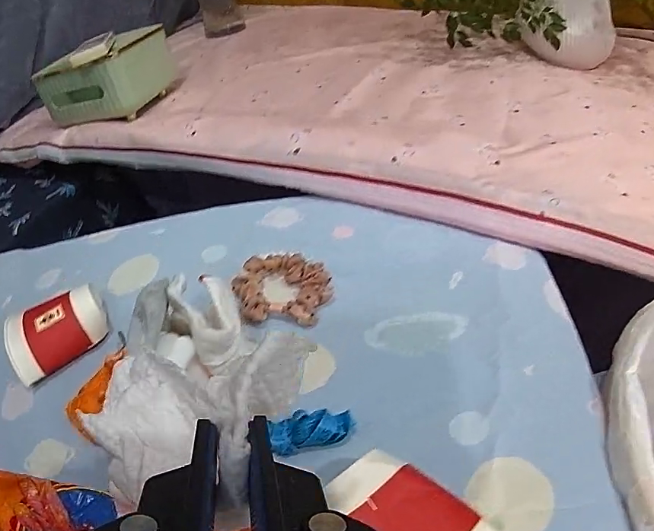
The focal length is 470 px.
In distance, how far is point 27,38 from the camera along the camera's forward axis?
2.569 ft

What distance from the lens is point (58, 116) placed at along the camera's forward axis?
0.646 metres

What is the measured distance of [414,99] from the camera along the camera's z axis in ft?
1.788

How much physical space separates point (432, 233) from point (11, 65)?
0.926m

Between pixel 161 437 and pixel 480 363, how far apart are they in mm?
228

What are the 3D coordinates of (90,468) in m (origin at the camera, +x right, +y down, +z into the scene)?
(-0.155, 0.136, 0.267)

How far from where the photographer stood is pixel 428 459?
25.3cm

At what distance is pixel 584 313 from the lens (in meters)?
0.375

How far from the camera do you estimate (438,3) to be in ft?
1.941

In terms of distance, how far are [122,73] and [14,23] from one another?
18.43 inches

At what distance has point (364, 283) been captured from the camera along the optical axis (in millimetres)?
370

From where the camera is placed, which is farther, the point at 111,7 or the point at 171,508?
the point at 111,7

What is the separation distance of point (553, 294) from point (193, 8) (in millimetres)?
1170

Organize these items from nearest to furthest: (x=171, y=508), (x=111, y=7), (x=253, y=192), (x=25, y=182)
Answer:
(x=171, y=508)
(x=253, y=192)
(x=25, y=182)
(x=111, y=7)

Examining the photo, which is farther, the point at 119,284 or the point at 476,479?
the point at 119,284

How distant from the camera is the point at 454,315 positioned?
334mm

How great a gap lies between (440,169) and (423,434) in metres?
0.235

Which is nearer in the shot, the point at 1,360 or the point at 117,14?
the point at 1,360

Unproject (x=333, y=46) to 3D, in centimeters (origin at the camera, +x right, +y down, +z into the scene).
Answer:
(2.5, -38.4, 76.6)

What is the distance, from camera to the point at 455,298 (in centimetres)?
34.6

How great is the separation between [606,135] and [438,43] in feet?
1.179

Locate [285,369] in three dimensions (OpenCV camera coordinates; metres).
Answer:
(-0.012, 0.031, 0.138)

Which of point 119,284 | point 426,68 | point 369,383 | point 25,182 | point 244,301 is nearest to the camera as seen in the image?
point 369,383
